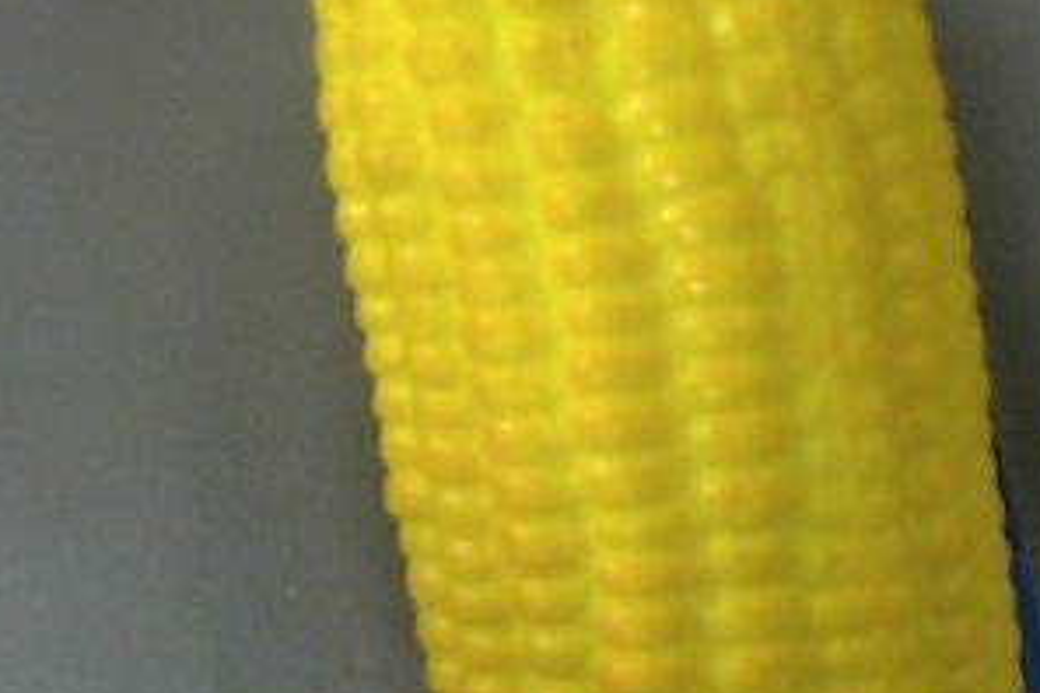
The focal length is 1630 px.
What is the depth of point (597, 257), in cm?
12.0
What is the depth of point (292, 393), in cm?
16.1
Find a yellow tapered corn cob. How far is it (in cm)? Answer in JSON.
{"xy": [642, 169], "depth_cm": 11.9}
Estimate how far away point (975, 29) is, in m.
0.162
